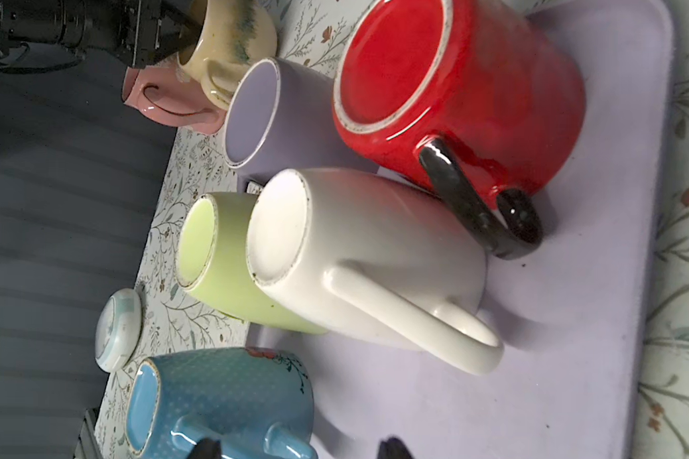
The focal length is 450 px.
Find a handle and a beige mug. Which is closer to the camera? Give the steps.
Handle: at (448, 330), depth: about 17.7 cm
Beige mug: at (240, 35), depth: about 45.0 cm
Compare the depths: 17.7 < 45.0
Answer: handle
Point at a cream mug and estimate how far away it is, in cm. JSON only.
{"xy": [364, 256], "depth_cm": 18.6}
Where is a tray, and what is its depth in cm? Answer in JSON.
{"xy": [518, 438], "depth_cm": 19.2}
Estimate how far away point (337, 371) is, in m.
0.293
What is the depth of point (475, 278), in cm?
21.8
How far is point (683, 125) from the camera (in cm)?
17.5
